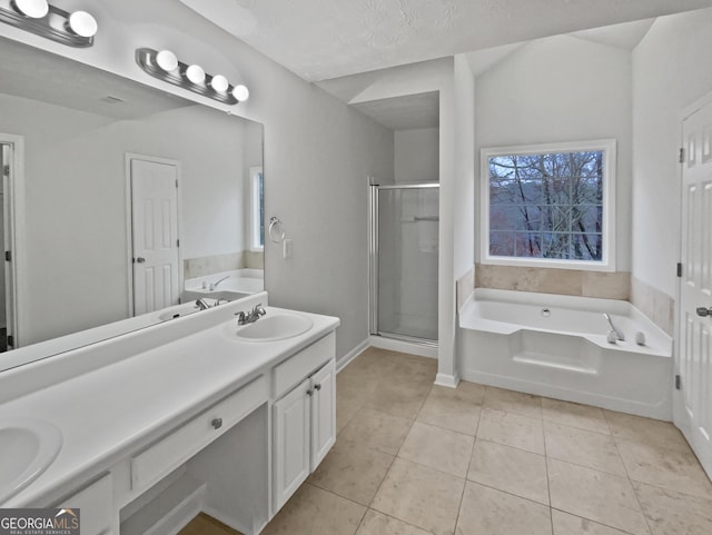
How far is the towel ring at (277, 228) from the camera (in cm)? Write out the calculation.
Endpoints: (271, 216), (279, 242)
Actual size ≈ 18.5 cm
Size in pixels = sqrt((279 - 271)^2 + (242 - 216)^2) = 27 px
Focal length ≈ 360 px
Depth = focal length * actual size / size in pixels = 360 * 18.5 / 27 = 246.7 cm
